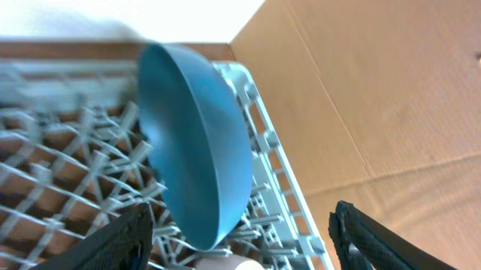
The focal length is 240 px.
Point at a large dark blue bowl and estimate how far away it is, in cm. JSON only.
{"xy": [199, 111], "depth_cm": 16.1}
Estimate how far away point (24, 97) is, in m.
0.274
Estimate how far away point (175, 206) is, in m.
0.290
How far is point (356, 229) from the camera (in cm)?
7.6
